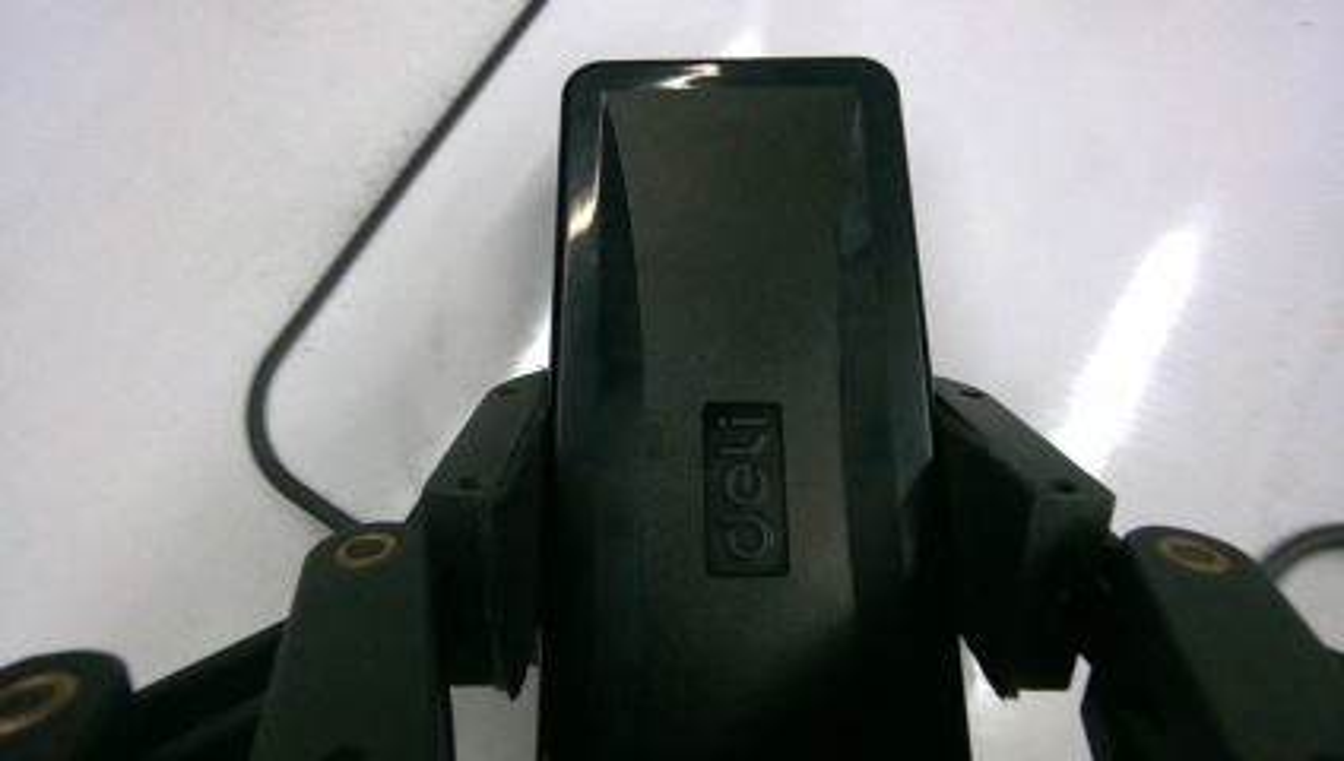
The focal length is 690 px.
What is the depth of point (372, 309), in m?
0.128
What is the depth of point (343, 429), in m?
0.123
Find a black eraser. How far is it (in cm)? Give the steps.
Location: (736, 394)
Edges: (556, 410), (927, 410)
Size in pixels = 927 − 556 = 371 px
True size ≈ 4.2 cm
Distance = focal length × true size / size in pixels = 690 × 4.2 / 371 = 7.8 cm
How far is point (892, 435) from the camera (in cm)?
7.7
